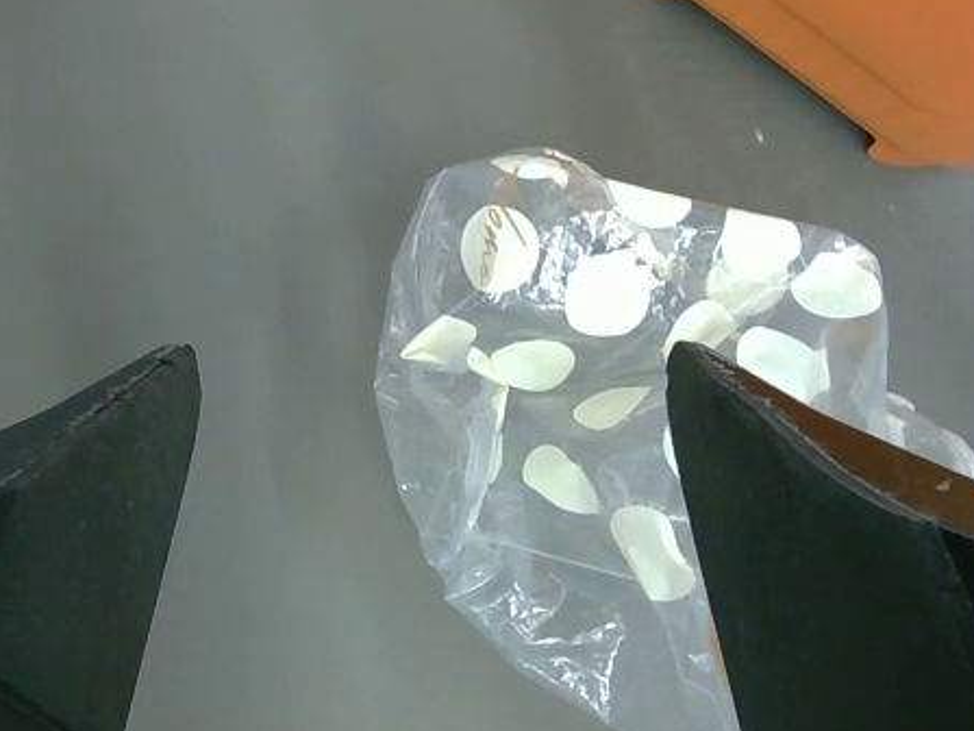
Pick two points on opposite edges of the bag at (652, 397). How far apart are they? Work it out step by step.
Actual span ~ 17.7 cm
Edge pixels: (473, 623), (792, 223)
Span in the image = sqrt((792 - 473)**2 + (623 - 223)**2) = 512 px
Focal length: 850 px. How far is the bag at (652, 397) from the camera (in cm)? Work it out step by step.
Depth = focal length * actual span / span in the image = 850 * 17.7 / 512 = 29.4 cm
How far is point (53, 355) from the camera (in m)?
0.339
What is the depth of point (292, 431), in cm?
35.0
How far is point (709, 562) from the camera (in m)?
0.123
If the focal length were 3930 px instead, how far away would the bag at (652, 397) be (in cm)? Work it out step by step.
Depth = focal length * actual span / span in the image = 3930 * 17.7 / 512 = 135.9 cm
